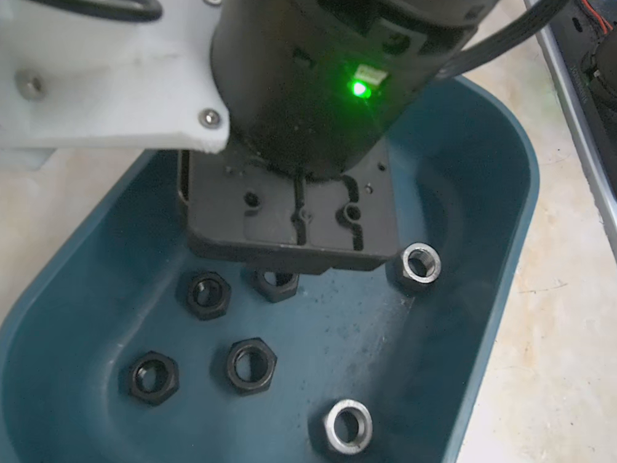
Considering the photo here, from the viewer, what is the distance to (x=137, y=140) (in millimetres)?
109

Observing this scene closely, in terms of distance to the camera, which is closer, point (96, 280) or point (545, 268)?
point (96, 280)

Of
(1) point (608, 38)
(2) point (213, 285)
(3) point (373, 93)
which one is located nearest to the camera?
(3) point (373, 93)

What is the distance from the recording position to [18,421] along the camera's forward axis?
0.140m

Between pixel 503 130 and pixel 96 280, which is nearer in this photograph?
pixel 96 280

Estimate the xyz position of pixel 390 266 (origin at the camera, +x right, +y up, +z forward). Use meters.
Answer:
(0.049, -0.020, 0.243)

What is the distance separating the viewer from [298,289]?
0.229 meters

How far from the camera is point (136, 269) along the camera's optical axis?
19.8cm

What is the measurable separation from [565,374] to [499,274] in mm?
98

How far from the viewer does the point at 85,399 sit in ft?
0.621

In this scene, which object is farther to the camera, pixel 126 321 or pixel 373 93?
pixel 126 321

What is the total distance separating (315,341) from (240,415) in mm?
51

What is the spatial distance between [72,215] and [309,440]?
6.58 inches

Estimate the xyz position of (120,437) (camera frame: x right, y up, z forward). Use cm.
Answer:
(-8.6, -8.9, 18.7)

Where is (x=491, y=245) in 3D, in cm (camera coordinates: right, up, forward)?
(9.3, -0.8, 20.8)

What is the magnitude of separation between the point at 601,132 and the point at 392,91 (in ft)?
0.942

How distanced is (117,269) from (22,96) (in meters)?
0.088

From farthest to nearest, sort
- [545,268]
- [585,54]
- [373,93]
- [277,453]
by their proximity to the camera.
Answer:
1. [585,54]
2. [545,268]
3. [277,453]
4. [373,93]

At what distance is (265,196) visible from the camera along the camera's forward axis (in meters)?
0.118

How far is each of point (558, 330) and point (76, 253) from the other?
10.09 inches

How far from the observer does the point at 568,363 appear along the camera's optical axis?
23.4cm

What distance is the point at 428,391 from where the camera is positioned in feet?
0.613

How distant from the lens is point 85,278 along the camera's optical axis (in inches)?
6.58
